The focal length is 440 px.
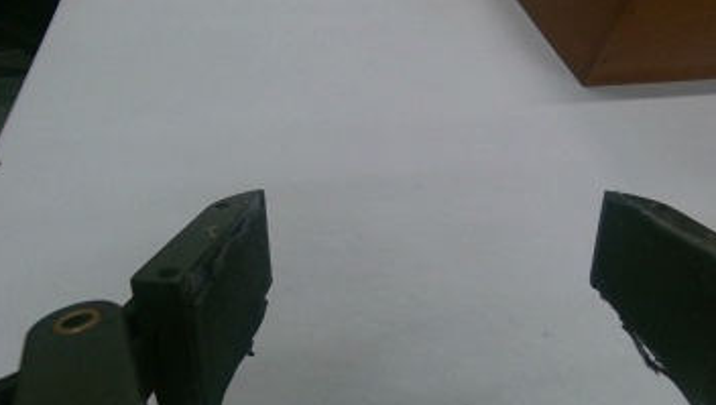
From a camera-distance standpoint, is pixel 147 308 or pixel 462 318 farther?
pixel 462 318

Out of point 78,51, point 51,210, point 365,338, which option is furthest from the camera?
point 78,51

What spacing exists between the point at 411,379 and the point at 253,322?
63 mm

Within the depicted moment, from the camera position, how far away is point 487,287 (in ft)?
0.482

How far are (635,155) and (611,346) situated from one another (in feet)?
0.322

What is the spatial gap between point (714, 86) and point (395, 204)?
20.1 cm

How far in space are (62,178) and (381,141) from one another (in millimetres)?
122

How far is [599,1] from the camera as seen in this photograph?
203 millimetres

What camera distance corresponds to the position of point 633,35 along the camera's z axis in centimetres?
19.9

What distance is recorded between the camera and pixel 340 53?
8.98 inches

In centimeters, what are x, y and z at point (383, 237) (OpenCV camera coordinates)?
(0.9, 1.2, 15.9)

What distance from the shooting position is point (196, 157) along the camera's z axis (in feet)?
0.586

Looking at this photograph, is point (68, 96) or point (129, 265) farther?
point (68, 96)

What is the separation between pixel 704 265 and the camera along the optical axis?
65 mm

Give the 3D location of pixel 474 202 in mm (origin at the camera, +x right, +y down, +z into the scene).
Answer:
(46, 0, 170)

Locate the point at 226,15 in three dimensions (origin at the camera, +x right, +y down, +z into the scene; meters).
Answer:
(-0.071, -0.102, 0.246)

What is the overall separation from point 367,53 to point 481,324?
0.495 ft

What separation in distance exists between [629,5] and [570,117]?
52mm

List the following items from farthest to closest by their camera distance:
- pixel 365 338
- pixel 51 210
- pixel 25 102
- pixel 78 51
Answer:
pixel 78 51
pixel 25 102
pixel 51 210
pixel 365 338

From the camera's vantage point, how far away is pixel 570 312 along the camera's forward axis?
0.467 feet

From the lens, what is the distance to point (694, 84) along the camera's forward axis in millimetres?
228

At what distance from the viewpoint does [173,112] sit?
0.194 meters

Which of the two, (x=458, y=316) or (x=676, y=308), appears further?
(x=458, y=316)
